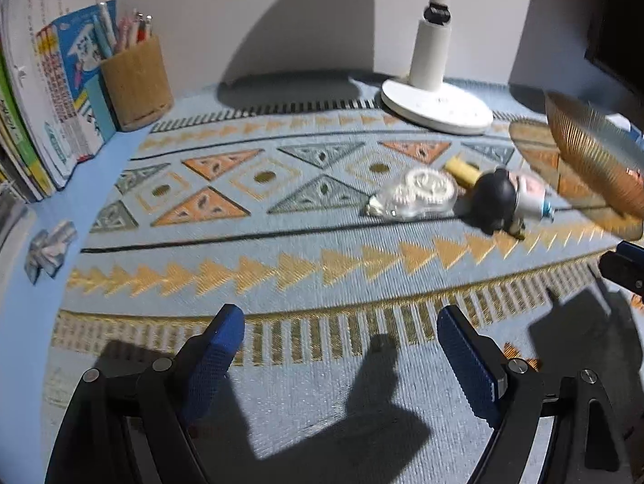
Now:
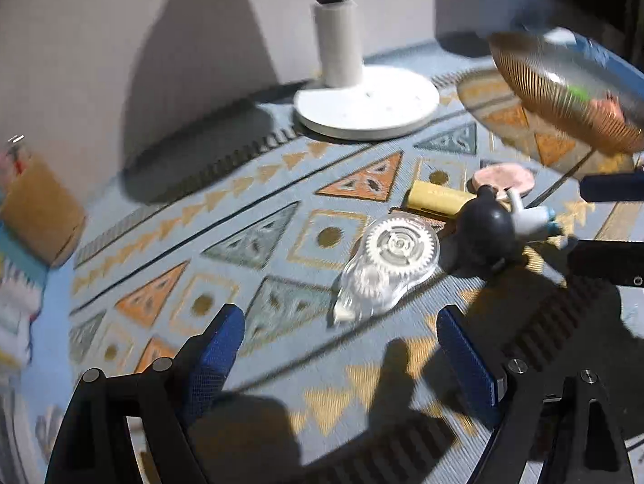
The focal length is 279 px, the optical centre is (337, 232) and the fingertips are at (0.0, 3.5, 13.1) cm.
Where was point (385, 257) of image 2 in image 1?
[417, 185]
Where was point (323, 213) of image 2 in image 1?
[380, 155]
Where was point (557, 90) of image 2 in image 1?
[593, 150]
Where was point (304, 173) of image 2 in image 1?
[374, 129]
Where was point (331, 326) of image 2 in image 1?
[361, 215]
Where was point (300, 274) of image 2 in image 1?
[350, 180]
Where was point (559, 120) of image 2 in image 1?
[585, 174]
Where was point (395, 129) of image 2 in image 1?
[450, 126]
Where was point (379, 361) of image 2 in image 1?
[389, 250]
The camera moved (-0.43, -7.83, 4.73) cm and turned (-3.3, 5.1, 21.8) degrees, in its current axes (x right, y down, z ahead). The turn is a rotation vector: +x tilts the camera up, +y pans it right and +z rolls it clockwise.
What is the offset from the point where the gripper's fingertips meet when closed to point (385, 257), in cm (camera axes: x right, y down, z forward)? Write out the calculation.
In image 1: (417, 185)
Lens distortion: small
With the camera's turn undone = (417, 185) rotated by (3.3, -5.1, -21.8) degrees = (366, 148)
Parallax in y = 148 − 257 = -109 px
Pixels from centre = 148 − 232 = -84 px
Depth = (focal length × move down − pixels from centre × move ahead) ÷ parallax = (279 × (-7.83) − (-84) × 4.73) ÷ (-109) = (-2184.57 − (-397.32)) ÷ (-109) = -1787.25 ÷ (-109) = 16.4 cm
Right of the camera = (x − centre x) × depth ÷ focal length = (385 − 337) × 16.4 ÷ 279 = 2.8 cm
Down from the camera = (y − centre y) × depth ÷ focal length = (257 − 232) × 16.4 ÷ 279 = 1.5 cm
Offset = (right, down, depth) − fingertips = (2.8, 1.5, 16.4) − (0.0, 3.5, 13.1) = (2.8, -2.0, 3.3) cm
Is that point where the fingertips would close? no
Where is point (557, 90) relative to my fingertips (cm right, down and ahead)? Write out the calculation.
In image 1: (593, 150)
Lens distortion: too large to triangulate
Estimated depth ≈ 16.5 cm
Right of the camera ≈ 19.4 cm
Down from the camera ≈ -12.5 cm
Offset = (right, down, depth) − fingertips = (19.4, -12.5, 16.5) − (0.0, 3.5, 13.1) = (19.4, -16.0, 3.4) cm
Is that point where the fingertips would close? no
